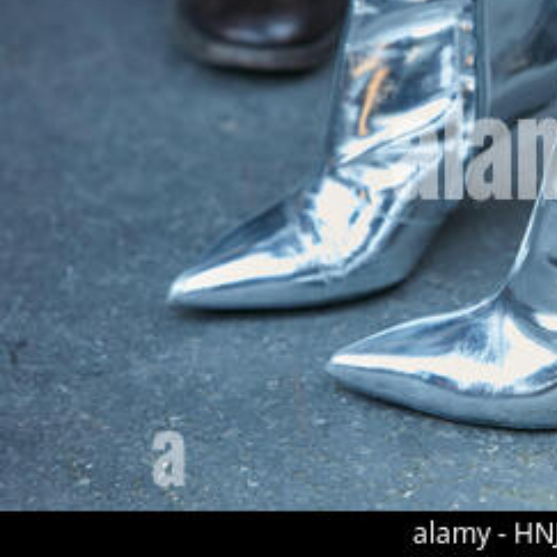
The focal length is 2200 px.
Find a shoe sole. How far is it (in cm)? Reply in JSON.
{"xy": [253, 53], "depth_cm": 142.3}
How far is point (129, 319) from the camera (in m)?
1.170
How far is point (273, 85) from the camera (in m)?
1.429
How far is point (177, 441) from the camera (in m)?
1.063
